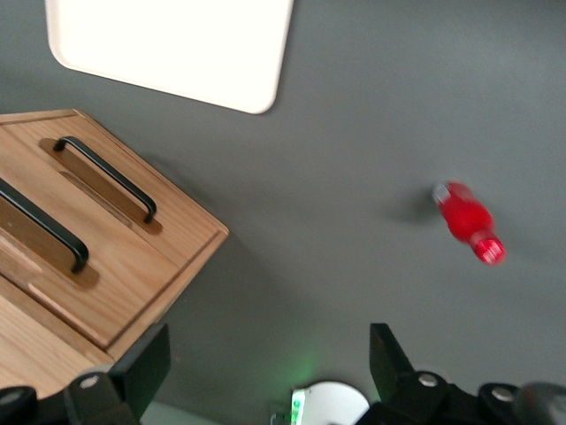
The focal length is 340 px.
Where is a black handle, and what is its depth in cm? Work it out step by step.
Location: (80, 250)
Edges: (9, 184), (84, 264)
Size in pixels = √((84 − 9)² + (264 − 184)²) = 110 px
Actual size ≈ 11.2 cm
Distance = focal length × actual size ÷ size in pixels = 340 × 11.2 ÷ 110 = 34.6 cm
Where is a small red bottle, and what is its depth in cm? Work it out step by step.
Location: (469, 219)
Edges: (454, 236), (485, 209)
Size in pixels = √((485 − 454)² + (236 − 209)²) = 41 px
Actual size ≈ 5.1 cm
Distance = focal length × actual size ÷ size in pixels = 340 × 5.1 ÷ 41 = 42.3 cm
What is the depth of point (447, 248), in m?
0.56
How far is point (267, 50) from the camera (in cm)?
49.7
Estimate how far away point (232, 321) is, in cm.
70.7
